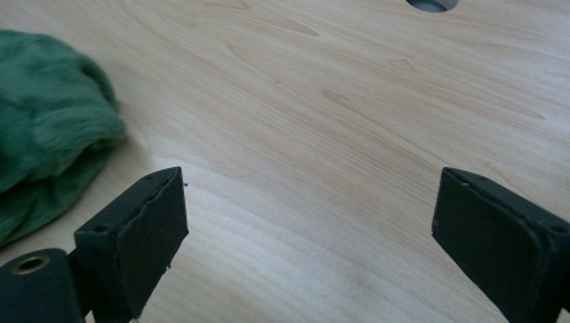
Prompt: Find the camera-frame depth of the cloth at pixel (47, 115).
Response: approx. 15.4 cm

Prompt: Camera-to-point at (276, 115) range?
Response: approx. 20.6 cm

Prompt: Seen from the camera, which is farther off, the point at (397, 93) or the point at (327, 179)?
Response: the point at (397, 93)

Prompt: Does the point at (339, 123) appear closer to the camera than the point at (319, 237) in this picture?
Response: no

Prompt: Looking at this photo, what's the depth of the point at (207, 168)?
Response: approx. 18.6 cm

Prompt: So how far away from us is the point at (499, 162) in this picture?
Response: approx. 18.4 cm

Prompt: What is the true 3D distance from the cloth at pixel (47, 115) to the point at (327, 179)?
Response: approx. 15.8 cm

